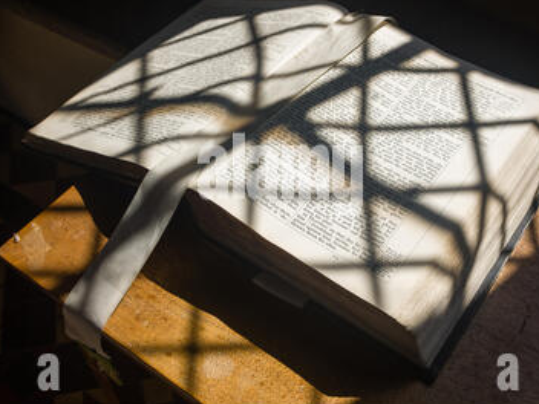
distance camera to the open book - 76.9 cm.
